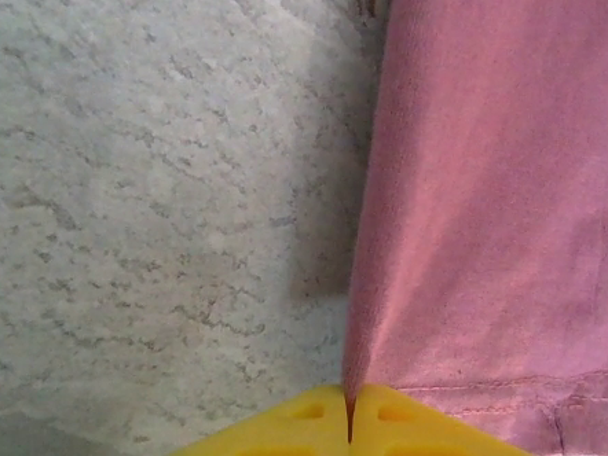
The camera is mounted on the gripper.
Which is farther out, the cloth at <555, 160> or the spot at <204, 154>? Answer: the cloth at <555, 160>
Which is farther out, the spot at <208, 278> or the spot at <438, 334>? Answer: the spot at <438, 334>
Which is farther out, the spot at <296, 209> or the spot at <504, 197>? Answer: the spot at <504, 197>
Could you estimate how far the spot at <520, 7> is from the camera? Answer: 0.108m
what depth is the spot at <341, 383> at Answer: 0.099m
